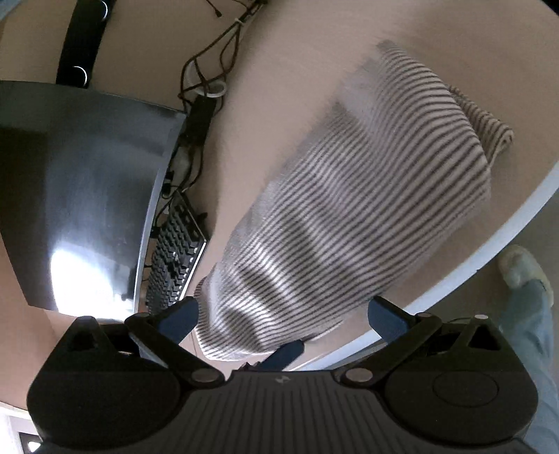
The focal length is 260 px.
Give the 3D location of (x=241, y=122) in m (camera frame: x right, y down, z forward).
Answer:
(-0.065, -0.171, 0.366)

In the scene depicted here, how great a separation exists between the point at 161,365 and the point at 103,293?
724 mm

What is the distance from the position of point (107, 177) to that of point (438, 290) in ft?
1.561

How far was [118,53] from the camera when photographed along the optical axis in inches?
13.69

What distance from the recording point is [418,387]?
0.047 m

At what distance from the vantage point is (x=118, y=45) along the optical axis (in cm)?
33.4

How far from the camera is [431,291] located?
0.433 ft

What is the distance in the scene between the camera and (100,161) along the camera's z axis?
0.338 meters

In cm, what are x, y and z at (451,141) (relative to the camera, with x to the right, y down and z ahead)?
(8.1, -4.6, 10.1)

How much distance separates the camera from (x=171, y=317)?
0.101 metres

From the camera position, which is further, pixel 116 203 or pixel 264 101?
pixel 116 203

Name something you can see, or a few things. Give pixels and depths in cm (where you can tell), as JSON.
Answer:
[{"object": "shoe", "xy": [524, 269]}, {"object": "monitor", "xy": [80, 189], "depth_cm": 35.8}]

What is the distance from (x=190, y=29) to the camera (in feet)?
1.215

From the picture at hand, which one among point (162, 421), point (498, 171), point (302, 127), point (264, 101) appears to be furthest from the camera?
point (264, 101)

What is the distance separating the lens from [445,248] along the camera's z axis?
12.6cm

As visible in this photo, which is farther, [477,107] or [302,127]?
[302,127]

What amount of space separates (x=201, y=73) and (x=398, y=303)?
51.7 cm

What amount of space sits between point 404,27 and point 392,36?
0.015 meters
